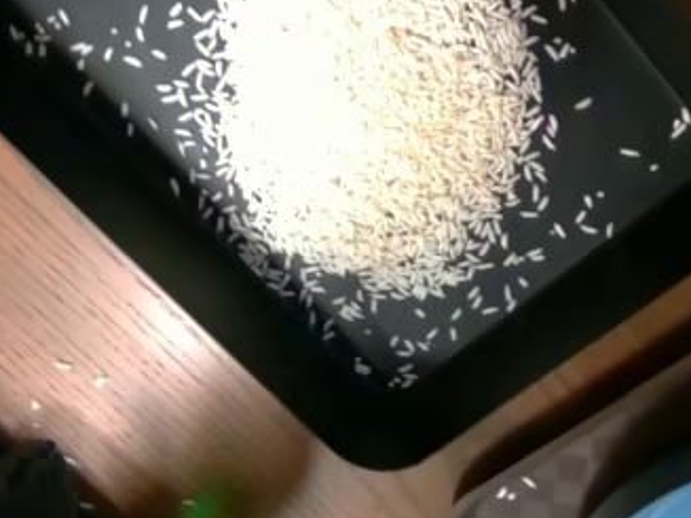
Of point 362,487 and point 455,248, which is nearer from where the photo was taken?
point 455,248

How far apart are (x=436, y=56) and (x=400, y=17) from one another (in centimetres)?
1.8

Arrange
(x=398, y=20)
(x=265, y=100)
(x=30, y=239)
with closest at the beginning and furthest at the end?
(x=398, y=20) → (x=265, y=100) → (x=30, y=239)

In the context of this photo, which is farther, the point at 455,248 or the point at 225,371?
the point at 225,371

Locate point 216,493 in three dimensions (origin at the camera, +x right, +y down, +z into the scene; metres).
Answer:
(-0.061, 0.112, 0.338)

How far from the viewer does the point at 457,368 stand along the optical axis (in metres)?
0.28

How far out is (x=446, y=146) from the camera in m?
0.25

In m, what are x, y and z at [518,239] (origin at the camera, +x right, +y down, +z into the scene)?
(0.067, -0.007, 0.262)

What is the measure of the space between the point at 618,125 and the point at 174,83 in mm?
165

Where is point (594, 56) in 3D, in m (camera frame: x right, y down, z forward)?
(0.087, -0.071, 0.233)

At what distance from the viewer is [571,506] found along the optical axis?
0.30 m

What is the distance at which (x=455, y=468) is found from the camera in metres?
0.31

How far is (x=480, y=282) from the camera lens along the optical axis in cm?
27.1

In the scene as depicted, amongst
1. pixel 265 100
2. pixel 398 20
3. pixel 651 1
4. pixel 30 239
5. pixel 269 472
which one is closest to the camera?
pixel 651 1

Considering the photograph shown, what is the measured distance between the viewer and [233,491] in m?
0.34

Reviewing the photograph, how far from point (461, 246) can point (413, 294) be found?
0.03 meters

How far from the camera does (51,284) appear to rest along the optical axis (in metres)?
0.31

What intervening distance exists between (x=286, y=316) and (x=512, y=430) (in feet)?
0.36

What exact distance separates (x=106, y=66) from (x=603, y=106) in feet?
0.61

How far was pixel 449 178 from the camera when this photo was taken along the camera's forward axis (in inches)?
10.08

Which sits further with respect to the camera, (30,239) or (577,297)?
(30,239)

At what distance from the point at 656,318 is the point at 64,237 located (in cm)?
24.7

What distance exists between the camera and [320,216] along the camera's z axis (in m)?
0.27
